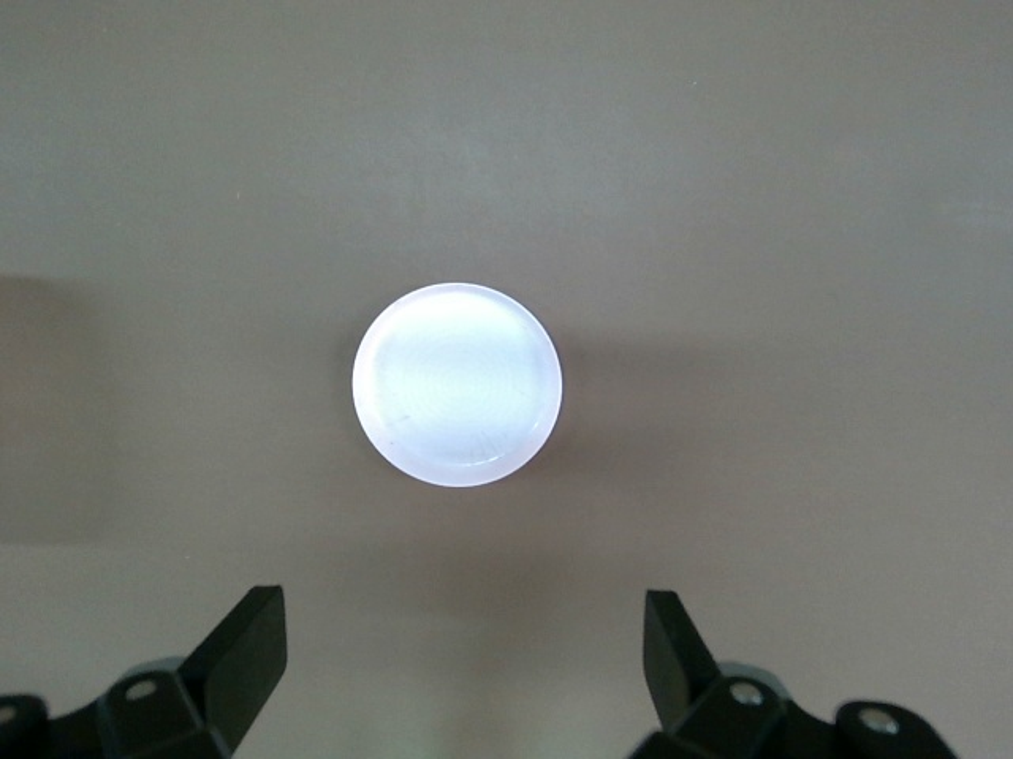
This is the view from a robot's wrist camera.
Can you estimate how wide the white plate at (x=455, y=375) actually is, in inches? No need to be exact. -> 7 in
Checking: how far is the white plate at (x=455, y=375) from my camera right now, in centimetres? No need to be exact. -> 56 cm
